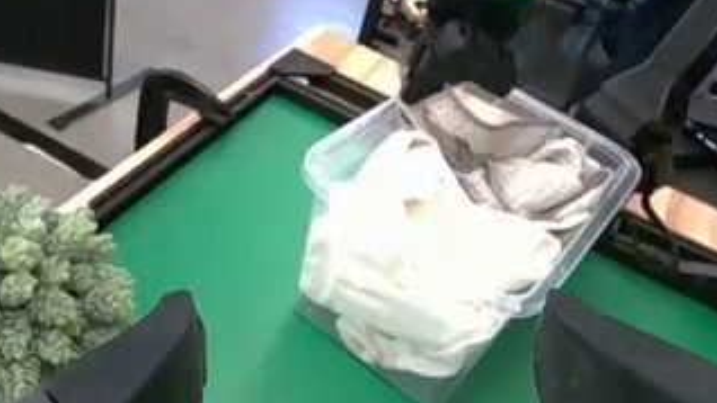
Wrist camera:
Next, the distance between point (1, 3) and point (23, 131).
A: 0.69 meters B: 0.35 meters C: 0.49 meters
B
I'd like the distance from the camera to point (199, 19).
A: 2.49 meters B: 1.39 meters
A
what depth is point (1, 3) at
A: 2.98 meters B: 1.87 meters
B
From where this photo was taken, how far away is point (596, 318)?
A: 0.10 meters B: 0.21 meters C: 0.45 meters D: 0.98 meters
A
